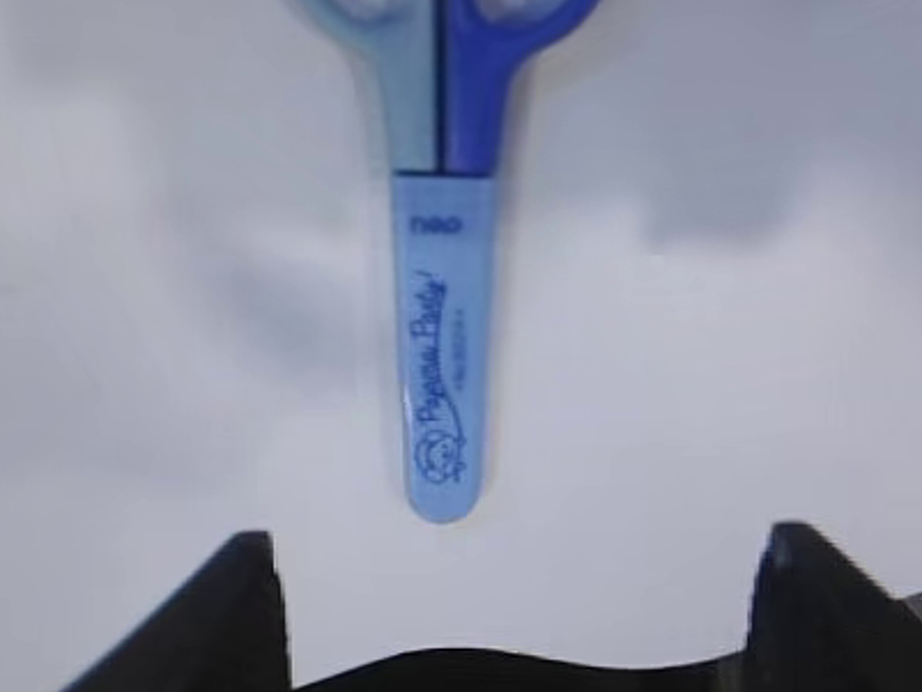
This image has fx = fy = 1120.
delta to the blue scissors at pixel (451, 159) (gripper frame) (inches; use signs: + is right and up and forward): 0, 1, 3
